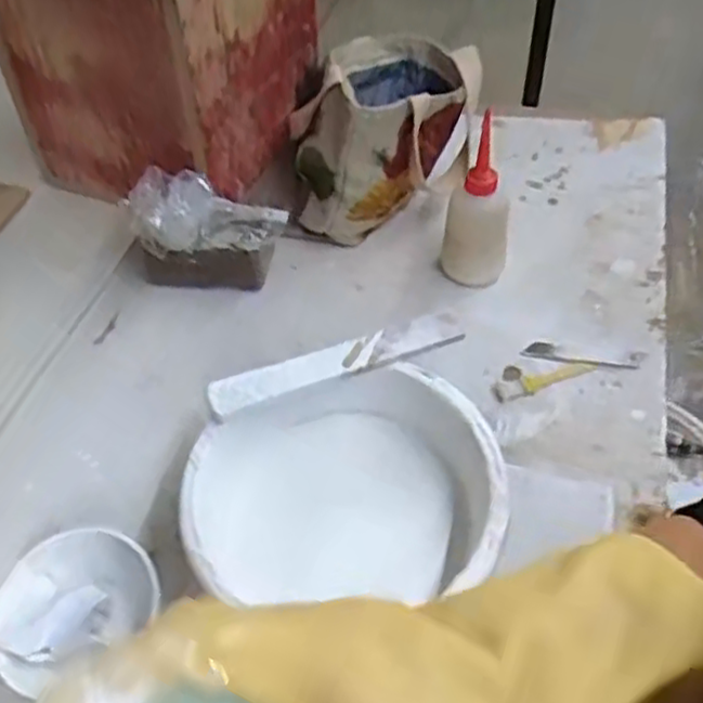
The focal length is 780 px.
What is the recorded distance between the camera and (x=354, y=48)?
0.801 metres

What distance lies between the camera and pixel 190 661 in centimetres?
25.7

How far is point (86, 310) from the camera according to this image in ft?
2.490

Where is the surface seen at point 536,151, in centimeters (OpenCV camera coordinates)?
(21.3, -23.2, 89.8)

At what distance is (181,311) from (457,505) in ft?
1.113

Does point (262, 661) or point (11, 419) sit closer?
point (262, 661)

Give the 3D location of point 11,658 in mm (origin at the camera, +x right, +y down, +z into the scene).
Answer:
(-230, 206, 532)

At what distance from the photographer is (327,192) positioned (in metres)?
0.792

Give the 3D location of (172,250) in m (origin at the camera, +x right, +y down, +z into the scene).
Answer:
(-0.172, -0.097, 0.742)

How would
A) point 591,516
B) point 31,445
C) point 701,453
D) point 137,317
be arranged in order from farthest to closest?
1. point 701,453
2. point 137,317
3. point 31,445
4. point 591,516

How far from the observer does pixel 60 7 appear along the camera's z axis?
26.99 inches

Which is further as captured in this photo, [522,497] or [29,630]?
[522,497]

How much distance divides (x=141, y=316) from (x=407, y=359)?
0.963 feet

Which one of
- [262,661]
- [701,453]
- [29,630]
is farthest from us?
[701,453]

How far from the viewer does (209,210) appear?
30.19 inches

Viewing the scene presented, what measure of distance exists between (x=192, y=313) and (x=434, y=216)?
0.266 metres

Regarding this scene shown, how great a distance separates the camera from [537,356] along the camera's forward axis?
0.715 metres

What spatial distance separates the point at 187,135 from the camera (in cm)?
73.7

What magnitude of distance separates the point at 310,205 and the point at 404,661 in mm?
594

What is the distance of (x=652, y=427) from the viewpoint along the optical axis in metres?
0.654

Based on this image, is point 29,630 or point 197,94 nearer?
point 29,630

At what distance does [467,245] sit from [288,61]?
0.296 metres

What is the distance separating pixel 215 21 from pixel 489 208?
1.006ft
